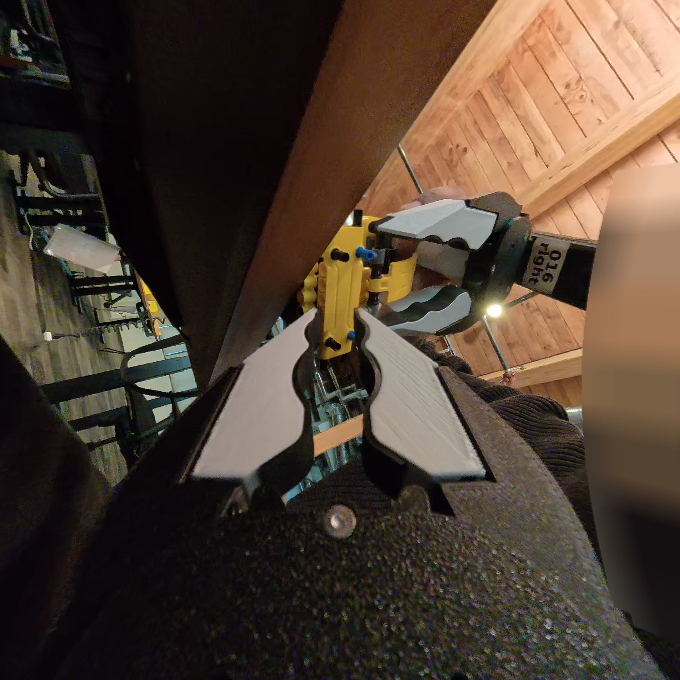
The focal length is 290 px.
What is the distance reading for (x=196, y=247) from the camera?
0.139m

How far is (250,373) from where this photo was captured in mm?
92

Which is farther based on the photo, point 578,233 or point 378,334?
point 578,233

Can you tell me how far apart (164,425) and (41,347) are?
1254 millimetres

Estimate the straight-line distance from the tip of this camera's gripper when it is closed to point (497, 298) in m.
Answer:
0.162

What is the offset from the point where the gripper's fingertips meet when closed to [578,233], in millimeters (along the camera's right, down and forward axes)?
(1797, -786, 1993)

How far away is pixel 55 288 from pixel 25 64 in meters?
3.035

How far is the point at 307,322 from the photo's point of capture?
0.119m

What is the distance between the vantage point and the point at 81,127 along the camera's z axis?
21.8 cm

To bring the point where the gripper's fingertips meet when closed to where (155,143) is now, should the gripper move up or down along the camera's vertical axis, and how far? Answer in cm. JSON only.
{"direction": "up", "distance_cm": 6.9}

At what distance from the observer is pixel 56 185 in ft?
5.503

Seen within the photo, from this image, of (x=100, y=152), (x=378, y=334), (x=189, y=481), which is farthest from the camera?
(x=100, y=152)

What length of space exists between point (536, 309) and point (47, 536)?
303.0 cm

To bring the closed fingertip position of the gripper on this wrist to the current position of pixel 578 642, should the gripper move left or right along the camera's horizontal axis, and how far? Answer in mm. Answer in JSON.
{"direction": "right", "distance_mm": 33}

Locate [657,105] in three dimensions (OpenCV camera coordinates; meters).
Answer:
(1.672, -1.236, 1.503)

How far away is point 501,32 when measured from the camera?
6.782ft

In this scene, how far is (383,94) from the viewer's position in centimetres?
6.5

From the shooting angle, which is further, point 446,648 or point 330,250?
point 330,250

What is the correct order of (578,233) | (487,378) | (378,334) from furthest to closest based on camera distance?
(487,378) → (578,233) → (378,334)

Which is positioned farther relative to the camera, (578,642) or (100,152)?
(100,152)

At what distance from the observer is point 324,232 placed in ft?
0.341

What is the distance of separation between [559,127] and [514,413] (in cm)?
278.8

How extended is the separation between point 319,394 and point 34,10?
4594mm

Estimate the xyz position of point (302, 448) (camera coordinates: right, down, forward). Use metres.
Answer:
(-0.009, 0.027, 0.071)

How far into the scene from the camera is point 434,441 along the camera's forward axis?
7.1cm

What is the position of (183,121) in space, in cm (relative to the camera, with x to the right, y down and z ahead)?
(-5.2, -7.3, 9.5)

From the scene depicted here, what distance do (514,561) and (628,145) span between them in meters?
2.723
